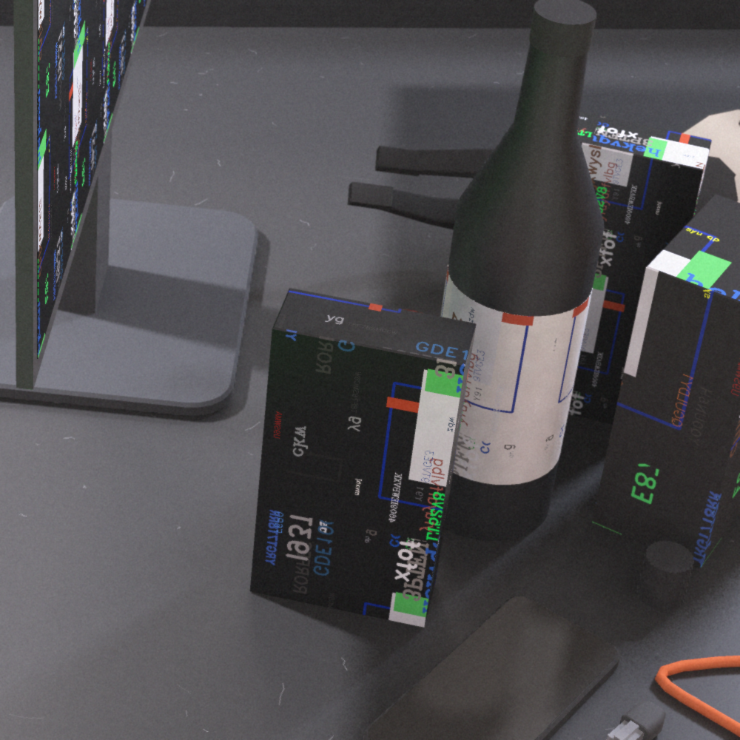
1. Is the bottle near x=525, y=287 set back farther from the camera than the surface at x=699, y=69? Yes or no?
no
2. Is the box near x=358, y=454 set back farther from the camera than the surface at x=260, y=334? Yes or no?
no
3. Is the surface at x=715, y=248 set back farther from the camera than the surface at x=411, y=272? Yes or no?
no
4. Is the surface at x=488, y=296 set back farther from the camera than the surface at x=261, y=412? Yes or no?
no
5. How distant is the box near x=358, y=454 from the bottle near x=525, y=287? [inches]
4.7 in
6. How much distance separates the camera from the surface at x=414, y=574? [inches]
39.8 in
7. distance from the surface at x=260, y=334 to the surface at x=414, y=574? [inches]
10.6 in
